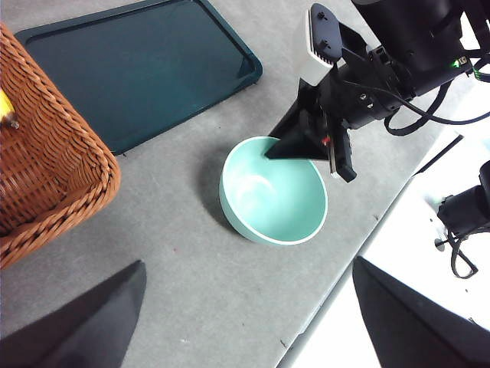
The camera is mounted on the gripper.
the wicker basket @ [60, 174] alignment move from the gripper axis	Left: 6.6in; down: 1.1in.
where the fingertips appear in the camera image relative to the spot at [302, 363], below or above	Above.
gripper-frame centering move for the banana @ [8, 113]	Left: 7.8in; up: 1.0in.
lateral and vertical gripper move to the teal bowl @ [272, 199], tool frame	Right: 1.0in; down: 3.5in.
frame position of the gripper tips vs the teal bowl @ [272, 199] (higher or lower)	Lower.
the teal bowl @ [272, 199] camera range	16.1in.
